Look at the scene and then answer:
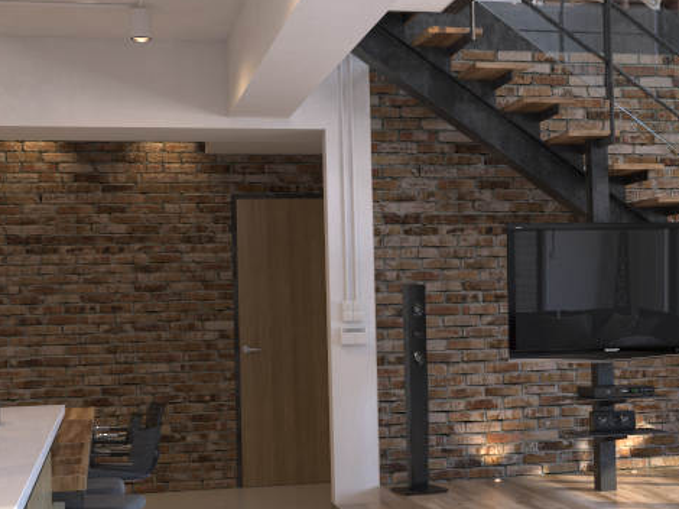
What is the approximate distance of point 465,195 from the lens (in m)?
7.90

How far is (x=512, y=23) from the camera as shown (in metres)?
6.99

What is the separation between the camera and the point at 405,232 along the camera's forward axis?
7.82 meters

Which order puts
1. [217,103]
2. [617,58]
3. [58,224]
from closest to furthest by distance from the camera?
[617,58], [217,103], [58,224]

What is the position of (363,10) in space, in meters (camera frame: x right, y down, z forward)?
(0.10, -0.94, 4.99)

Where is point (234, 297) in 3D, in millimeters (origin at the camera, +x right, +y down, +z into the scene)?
(-754, 311, 9387)

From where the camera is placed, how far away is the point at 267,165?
9472mm

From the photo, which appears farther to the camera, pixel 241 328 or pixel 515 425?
pixel 241 328

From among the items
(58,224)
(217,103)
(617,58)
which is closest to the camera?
(617,58)

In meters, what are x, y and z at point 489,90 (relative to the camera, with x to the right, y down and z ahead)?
(0.87, -0.95, 7.40)

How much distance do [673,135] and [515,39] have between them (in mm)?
1351

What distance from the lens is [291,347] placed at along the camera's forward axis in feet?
30.9

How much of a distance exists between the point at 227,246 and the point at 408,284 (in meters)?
2.02

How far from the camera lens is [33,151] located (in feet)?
30.2

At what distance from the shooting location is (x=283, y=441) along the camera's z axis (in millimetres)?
9392

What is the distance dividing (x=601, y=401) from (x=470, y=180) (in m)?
1.64

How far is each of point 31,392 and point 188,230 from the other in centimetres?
157

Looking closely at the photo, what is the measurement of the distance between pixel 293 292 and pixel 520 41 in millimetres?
2617

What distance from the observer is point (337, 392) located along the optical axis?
25.3 feet

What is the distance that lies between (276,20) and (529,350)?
2490 millimetres

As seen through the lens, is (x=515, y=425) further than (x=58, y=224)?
No

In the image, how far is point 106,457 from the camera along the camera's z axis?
9182mm

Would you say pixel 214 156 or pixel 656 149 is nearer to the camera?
pixel 656 149
